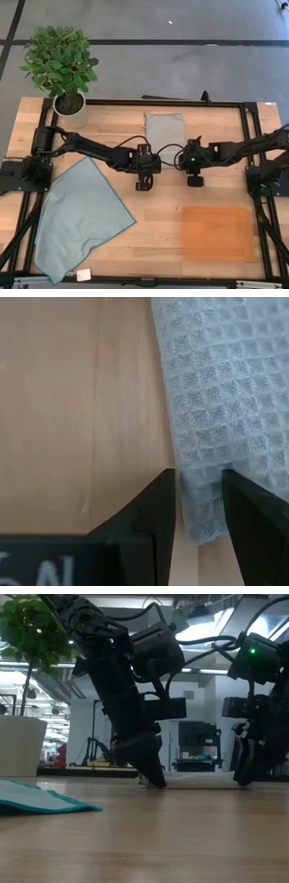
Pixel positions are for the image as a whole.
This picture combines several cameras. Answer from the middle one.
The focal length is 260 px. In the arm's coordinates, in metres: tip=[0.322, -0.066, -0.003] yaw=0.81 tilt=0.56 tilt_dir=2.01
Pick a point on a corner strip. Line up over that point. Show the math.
Corner strip: pixel (200, 501)
Spot straight below the gripper: (192, 486)
Error right in the picture ≈ 0.004 m
Error up in the picture ≈ -0.006 m
Picture right, in the arm's axes = (cos(yaw), sin(yaw)) = (cos(0.81), sin(0.81)) = (0.689, 0.724)
Picture up, in the arm's axes = (-sin(yaw), cos(yaw)) = (-0.724, 0.689)
Move = error right * picture right + error up * picture up = 0.004 * (0.689, 0.724) + (-0.006) * (-0.724, 0.689) = (0.007, -0.001) m
New position = tip + move = (0.322, -0.066) + (0.007, -0.001) = (0.329, -0.067) m
Distance to move = sqrt(0.007^2 + (-0.001)^2) = 0.007 m
Lined up before the move (within 0.02 m)? 0.007 < 0.02, so yes
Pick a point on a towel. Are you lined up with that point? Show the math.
Towel: pixel (275, 392)
Spot straight below the gripper: (192, 486)
Error right in the picture ≈ 0.039 m
Error up in the picture ≈ 0.042 m
Picture right, in the arm's axes = (cos(yaw), sin(yaw)) = (cos(0.81), sin(0.81)) = (0.689, 0.724)
Picture up, in the arm's axes = (-sin(yaw), cos(yaw)) = (-0.724, 0.689)
Move = error right * picture right + error up * picture up = 0.039 * (0.689, 0.724) + 0.042 * (-0.724, 0.689) = (-0.004, 0.057) m
New position = tip + move = (0.322, -0.066) + (-0.004, 0.057) = (0.318, -0.009) m
Distance to move = sqrt((-0.004)^2 + 0.057^2) = 0.057 m
Lined up (within 0.02 m)? 0.057 >= 0.02, so no
